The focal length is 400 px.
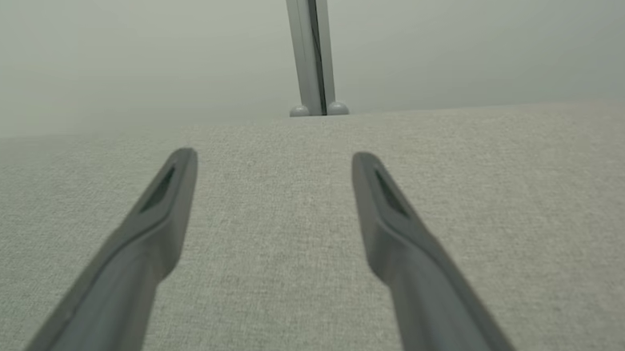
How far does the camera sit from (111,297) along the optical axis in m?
0.063

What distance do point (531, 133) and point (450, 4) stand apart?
33.0cm

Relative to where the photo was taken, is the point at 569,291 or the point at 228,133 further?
the point at 228,133

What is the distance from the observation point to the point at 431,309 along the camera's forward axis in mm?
70

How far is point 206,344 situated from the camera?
0.208 metres

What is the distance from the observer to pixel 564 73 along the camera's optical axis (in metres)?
0.627

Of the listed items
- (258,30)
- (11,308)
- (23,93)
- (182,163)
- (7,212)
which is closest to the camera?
(182,163)

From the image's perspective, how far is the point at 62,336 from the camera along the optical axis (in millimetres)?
57

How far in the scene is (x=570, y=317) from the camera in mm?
203

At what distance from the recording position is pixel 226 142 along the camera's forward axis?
0.394 meters

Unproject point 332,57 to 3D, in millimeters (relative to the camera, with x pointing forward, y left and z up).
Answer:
(659, -34, 202)

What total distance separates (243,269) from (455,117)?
0.855 feet

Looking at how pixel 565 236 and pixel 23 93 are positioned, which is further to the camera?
pixel 23 93

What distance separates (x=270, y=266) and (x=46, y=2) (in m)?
0.723

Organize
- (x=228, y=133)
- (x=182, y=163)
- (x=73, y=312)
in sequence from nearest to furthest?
(x=73, y=312), (x=182, y=163), (x=228, y=133)

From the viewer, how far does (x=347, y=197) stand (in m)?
0.293

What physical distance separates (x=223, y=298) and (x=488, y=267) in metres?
0.151

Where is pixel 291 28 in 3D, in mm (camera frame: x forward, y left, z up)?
(636, 35, 247)

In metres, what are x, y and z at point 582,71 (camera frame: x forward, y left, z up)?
(0.622, -0.418, 0.162)

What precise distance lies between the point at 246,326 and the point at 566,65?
64.2 cm

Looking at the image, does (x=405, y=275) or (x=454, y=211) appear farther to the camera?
(x=454, y=211)

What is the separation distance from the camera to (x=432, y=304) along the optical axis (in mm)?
70

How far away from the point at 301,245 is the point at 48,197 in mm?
247
